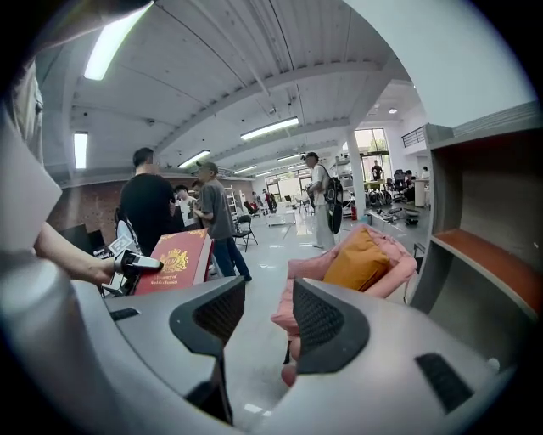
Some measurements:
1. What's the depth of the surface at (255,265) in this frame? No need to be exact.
2.2m
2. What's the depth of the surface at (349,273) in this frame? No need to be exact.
0.6m
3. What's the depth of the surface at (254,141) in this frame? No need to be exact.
3.6m
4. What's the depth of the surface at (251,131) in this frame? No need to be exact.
2.3m
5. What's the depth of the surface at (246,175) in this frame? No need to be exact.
5.1m
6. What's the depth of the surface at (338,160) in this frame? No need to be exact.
3.6m
